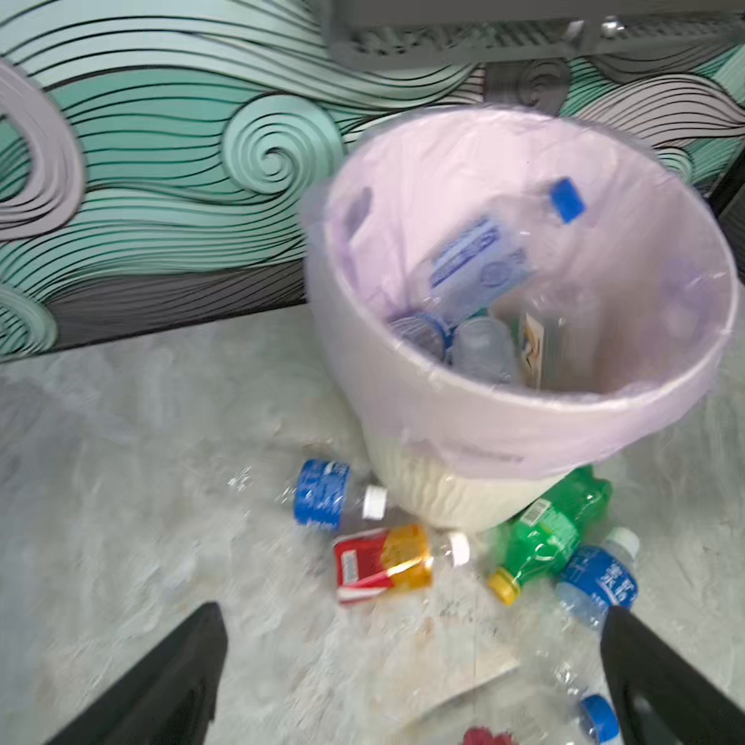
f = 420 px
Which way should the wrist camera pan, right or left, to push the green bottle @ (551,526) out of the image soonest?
left
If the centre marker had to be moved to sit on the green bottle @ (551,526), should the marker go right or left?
right
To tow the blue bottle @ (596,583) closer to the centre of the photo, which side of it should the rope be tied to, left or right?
left
